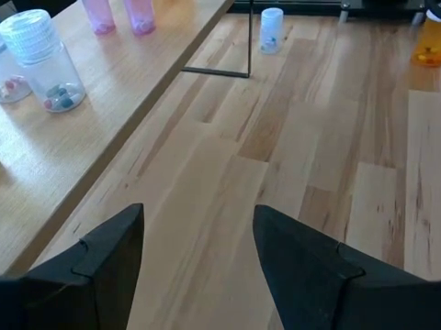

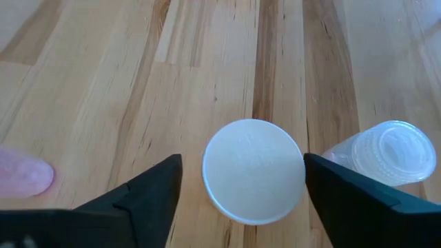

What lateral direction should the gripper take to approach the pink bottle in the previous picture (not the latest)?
Left.
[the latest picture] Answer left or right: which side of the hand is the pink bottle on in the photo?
Left.
